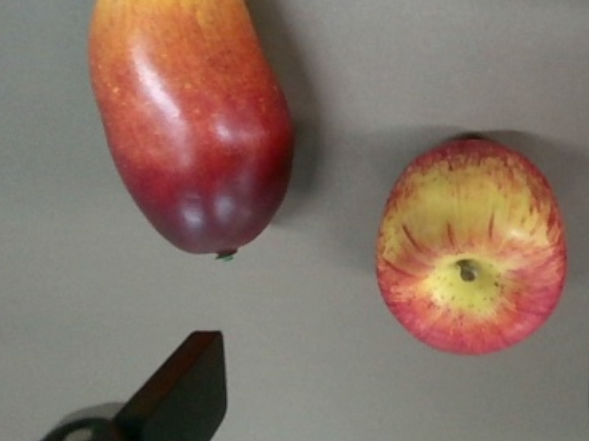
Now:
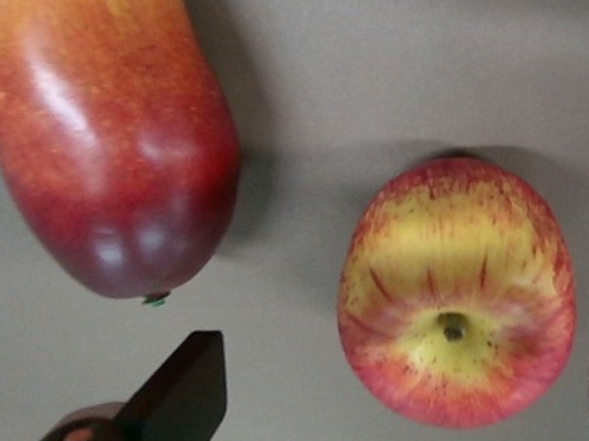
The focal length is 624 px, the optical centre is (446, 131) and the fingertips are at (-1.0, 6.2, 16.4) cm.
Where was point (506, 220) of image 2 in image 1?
[509, 186]
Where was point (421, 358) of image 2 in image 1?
[442, 296]
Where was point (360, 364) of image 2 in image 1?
[393, 301]
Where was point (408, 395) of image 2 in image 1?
[432, 326]
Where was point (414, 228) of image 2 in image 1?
[437, 192]
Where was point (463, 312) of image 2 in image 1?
[475, 258]
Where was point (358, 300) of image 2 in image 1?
[393, 249]
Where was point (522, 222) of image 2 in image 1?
[522, 188]
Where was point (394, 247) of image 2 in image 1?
[421, 207]
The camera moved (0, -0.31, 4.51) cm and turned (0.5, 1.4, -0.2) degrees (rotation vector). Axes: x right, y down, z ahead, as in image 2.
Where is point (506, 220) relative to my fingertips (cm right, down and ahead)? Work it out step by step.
In image 1: (509, 186)
Lens distortion: small
Without the rotation = (509, 186) rotated by (-0.5, -1.4, 0.2) degrees = (493, 192)
Shift in y = 192 − 220 = -28 px
Pixels from centre = 192 − 131 = 61 px
Depth = (focal length × move down − pixels from centre × move ahead) / shift = (624 × (-0.31) − 61 × 4.51) / (-28) = (-193.44 − 275.11) / (-28) = -468.55 / (-28) = 16.7 cm
Right of the camera = (x − centre x) × depth / focal length = (506 − 446) × 16.7 / 624 = 1.6 cm
Down from the camera = (y − centre y) × depth / focal length = (220 − 131) × 16.7 / 624 = 2.4 cm
Offset = (right, down, depth) − fingertips = (1.6, 2.4, 16.7) − (-1.0, 6.2, 16.4) = (2.6, -3.8, 0.3) cm
Would the fingertips close on that exact spot? no
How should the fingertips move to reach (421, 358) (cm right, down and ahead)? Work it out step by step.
In image 1: (442, 296)
Lens distortion: small
Without the rotation = (442, 296) rotated by (-0.5, -1.4, 0.2) degrees = (426, 302)
Shift in y = 302 − 358 = -56 px
Pixels from centre = 302 − 131 = 171 px
Depth = (focal length × move down − pixels from centre × move ahead) / shift = (624 × (-0.31) − 171 × 4.51) / (-56) = (-193.44 − 771.21) / (-56) = -964.65 / (-56) = 17.2 cm
Right of the camera = (x − centre x) × depth / focal length = (421 − 446) × 17.2 / 624 = -0.7 cm
Down from the camera = (y − centre y) × depth / focal length = (358 − 131) × 17.2 / 624 = 6.3 cm
Offset = (right, down, depth) − fingertips = (-0.7, 6.3, 17.2) − (-1.0, 6.2, 16.4) = (0.3, 0.1, 0.8) cm
Would the fingertips close on that exact spot? maybe
